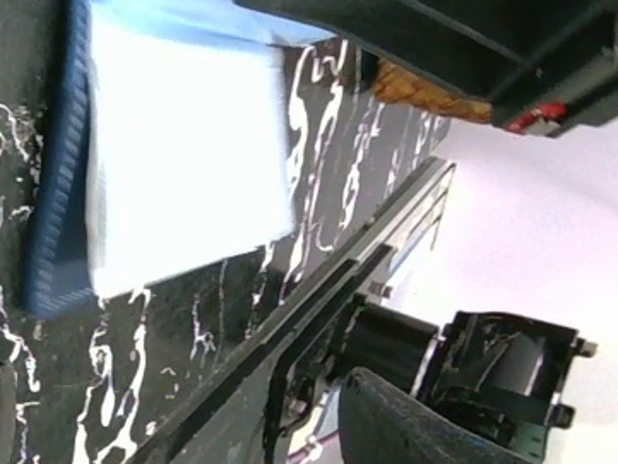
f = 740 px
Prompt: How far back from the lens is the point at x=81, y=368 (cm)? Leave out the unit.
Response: 21.5

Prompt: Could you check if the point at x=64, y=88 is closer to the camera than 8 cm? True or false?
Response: False.

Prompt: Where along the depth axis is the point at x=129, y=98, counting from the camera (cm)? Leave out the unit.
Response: 18.6

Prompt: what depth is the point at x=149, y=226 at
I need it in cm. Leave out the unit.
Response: 20.5

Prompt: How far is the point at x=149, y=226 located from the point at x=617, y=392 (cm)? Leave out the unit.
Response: 32.9

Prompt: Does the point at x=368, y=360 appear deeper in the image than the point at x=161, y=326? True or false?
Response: True.

